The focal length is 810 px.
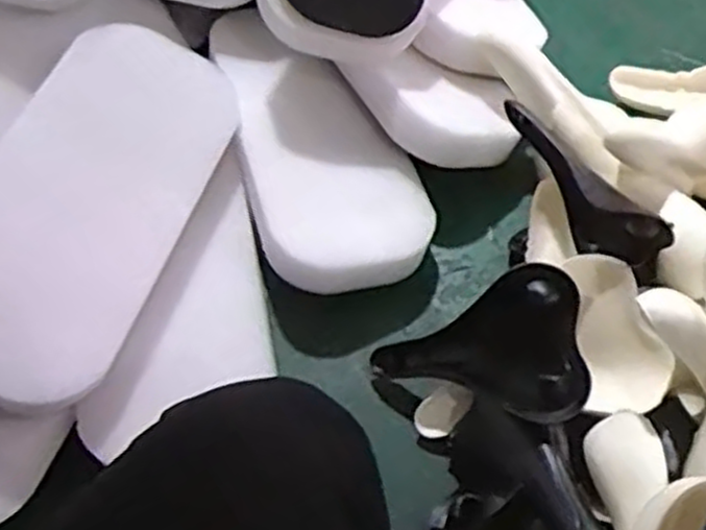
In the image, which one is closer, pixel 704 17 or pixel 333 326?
pixel 333 326

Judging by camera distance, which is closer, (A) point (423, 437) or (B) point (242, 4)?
(A) point (423, 437)

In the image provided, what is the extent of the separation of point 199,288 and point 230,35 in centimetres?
35.5

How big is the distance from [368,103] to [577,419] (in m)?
0.453

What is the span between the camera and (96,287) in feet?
2.832

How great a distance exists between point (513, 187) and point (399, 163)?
15.4 cm

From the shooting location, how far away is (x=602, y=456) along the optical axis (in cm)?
69.6

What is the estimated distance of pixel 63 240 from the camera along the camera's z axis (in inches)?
33.70

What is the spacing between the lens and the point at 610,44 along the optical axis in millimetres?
1154

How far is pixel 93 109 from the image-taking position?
0.888 m

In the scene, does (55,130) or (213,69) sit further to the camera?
(213,69)

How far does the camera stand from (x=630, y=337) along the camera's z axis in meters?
0.793

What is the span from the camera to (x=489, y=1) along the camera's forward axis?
1.061 m

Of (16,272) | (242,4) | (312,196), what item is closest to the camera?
(16,272)

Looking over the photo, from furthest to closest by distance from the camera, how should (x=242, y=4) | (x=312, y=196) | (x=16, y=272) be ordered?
(x=242, y=4), (x=312, y=196), (x=16, y=272)

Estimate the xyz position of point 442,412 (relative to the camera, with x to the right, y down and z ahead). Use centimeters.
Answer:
(9.5, 15.5, 85.5)

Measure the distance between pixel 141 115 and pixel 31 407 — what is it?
1.046 ft

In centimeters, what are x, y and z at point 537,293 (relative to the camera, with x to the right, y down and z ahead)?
(17.4, 2.7, 75.6)

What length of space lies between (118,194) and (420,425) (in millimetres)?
400

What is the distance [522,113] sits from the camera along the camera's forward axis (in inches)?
36.59

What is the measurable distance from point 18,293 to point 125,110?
221 mm

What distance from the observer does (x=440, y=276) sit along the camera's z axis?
972 mm

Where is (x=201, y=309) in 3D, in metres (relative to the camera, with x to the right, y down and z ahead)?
(-0.166, 0.049, 0.923)
